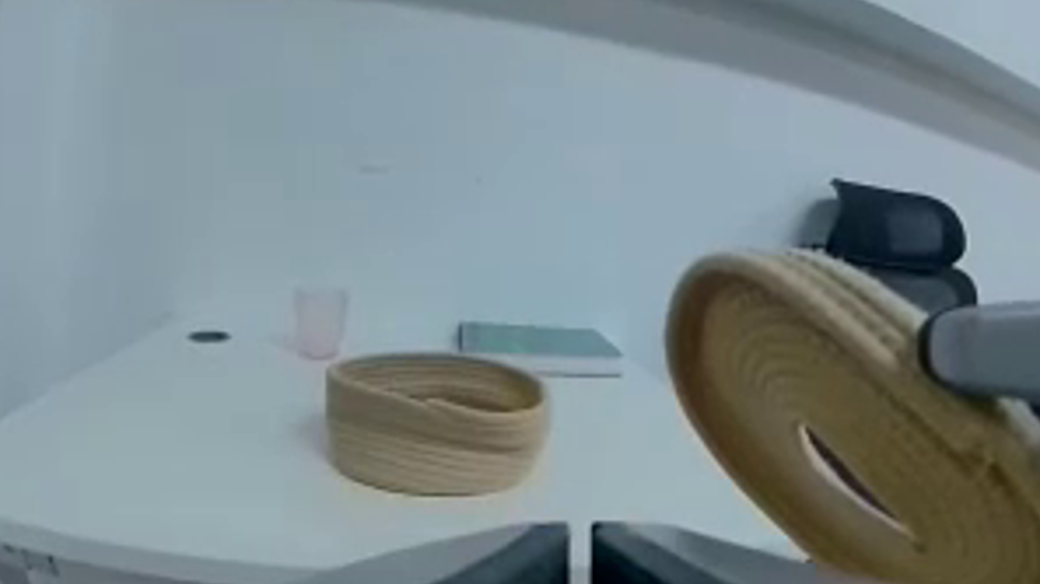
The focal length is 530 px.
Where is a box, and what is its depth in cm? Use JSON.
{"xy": [432, 421], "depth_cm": 41.5}
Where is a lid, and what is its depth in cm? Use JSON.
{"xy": [863, 428], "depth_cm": 18.7}
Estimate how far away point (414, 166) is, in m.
0.858
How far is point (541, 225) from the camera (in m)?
0.923
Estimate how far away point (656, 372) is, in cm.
101.4
